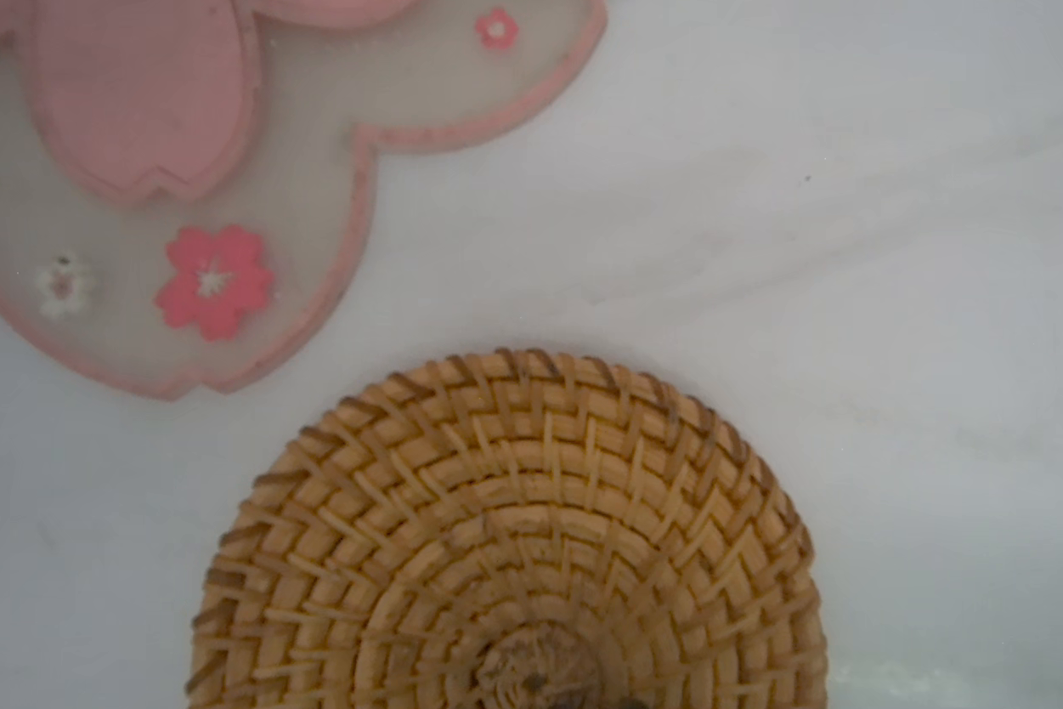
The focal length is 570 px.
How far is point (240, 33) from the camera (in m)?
0.094
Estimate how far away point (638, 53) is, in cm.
10.2
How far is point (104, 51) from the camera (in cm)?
9.2
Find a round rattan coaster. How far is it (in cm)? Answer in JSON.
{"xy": [499, 624], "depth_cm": 9.4}
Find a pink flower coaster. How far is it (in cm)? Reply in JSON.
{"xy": [146, 95], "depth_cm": 9.3}
